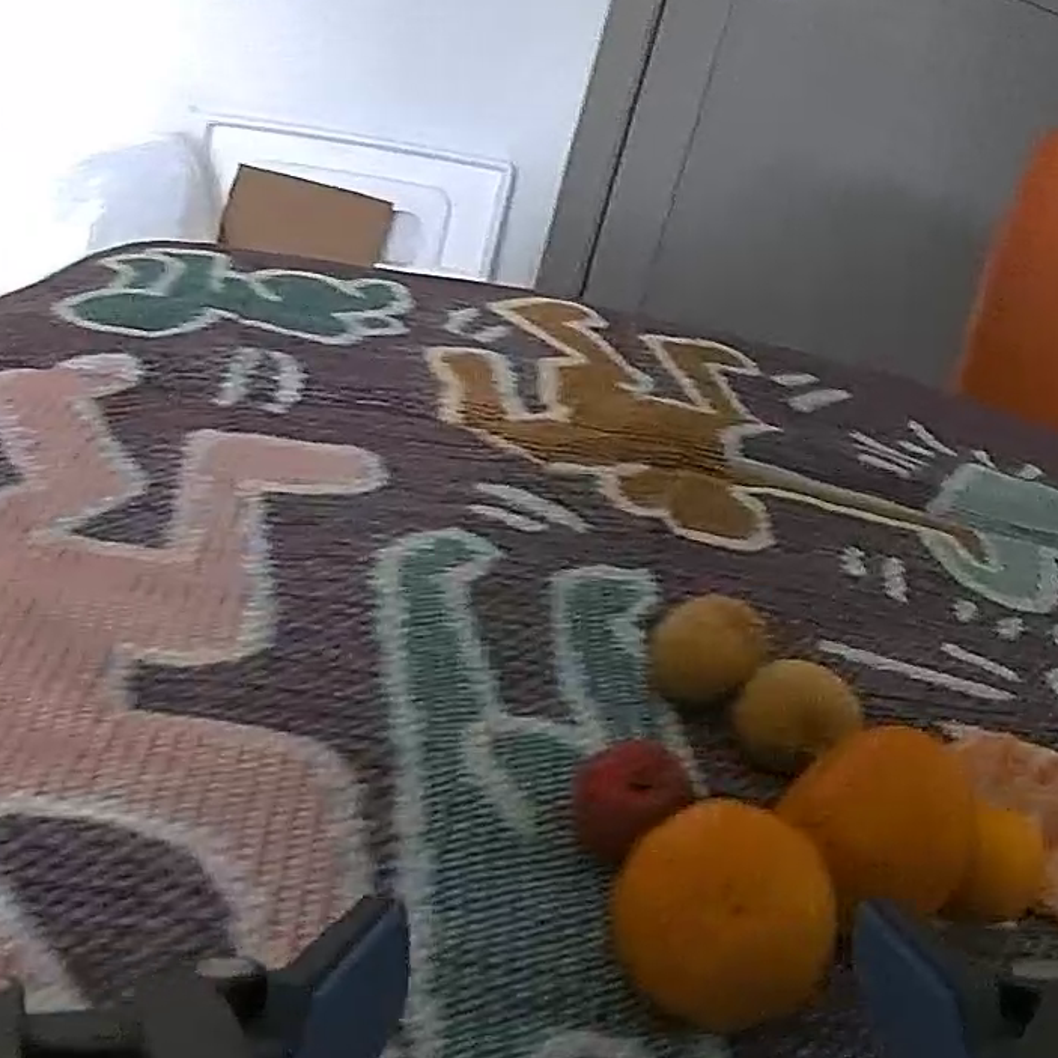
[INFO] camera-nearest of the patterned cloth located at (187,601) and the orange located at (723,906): orange
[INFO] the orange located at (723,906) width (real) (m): 0.04
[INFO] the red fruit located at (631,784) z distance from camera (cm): 21
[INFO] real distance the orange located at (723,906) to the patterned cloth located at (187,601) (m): 0.14
